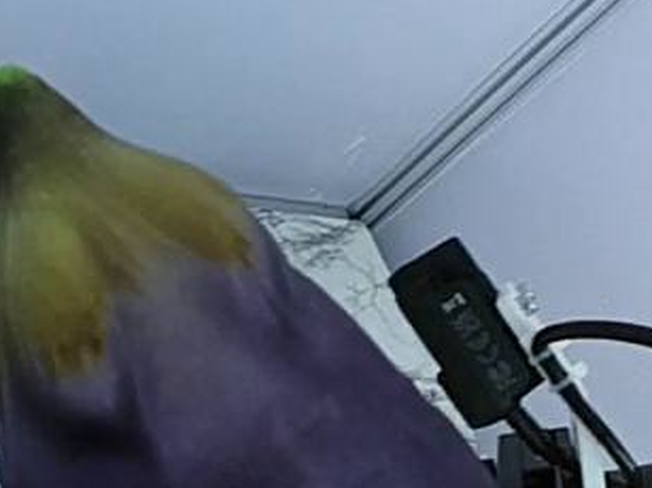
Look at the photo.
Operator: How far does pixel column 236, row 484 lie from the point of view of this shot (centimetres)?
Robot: 6 centimeters
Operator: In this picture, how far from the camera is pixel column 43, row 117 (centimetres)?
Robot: 7 centimeters
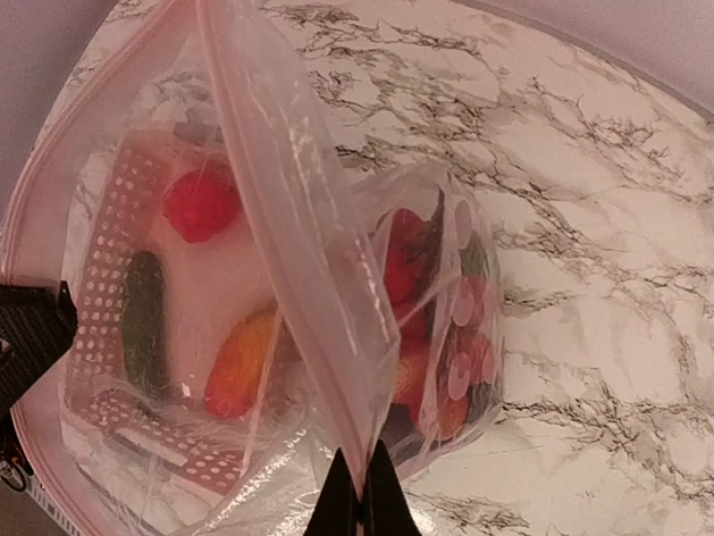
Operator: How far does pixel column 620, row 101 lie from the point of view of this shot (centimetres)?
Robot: 33 centimeters
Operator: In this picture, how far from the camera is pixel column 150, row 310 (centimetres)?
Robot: 36 centimeters
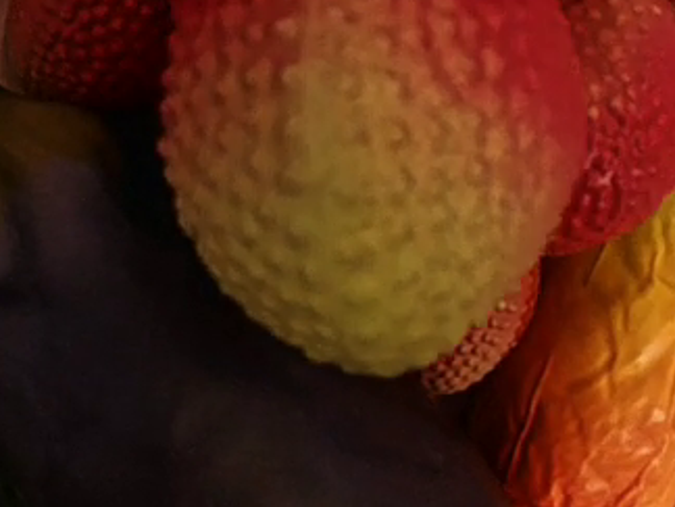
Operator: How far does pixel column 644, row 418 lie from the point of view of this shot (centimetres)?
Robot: 12 centimeters
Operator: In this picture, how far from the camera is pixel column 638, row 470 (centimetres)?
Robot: 12 centimeters
